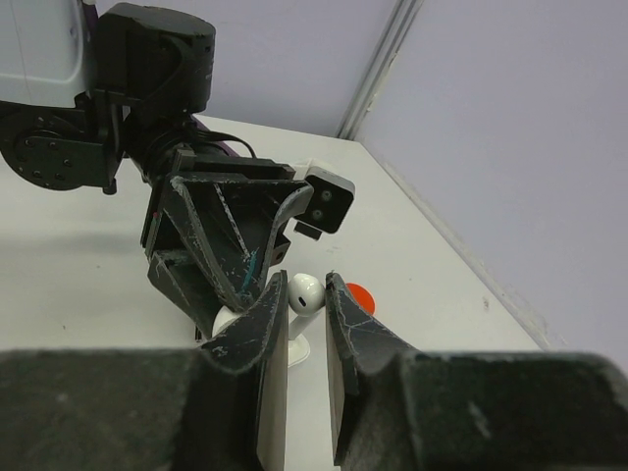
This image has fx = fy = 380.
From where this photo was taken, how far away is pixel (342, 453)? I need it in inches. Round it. Approximately 3 inches.
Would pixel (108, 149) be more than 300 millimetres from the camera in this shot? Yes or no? No.
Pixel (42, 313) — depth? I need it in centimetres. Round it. About 30 centimetres.
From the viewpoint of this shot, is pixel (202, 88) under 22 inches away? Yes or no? Yes.
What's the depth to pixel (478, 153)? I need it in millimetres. Around 606 millimetres.
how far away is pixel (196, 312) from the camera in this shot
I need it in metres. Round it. About 0.19 metres from the camera.
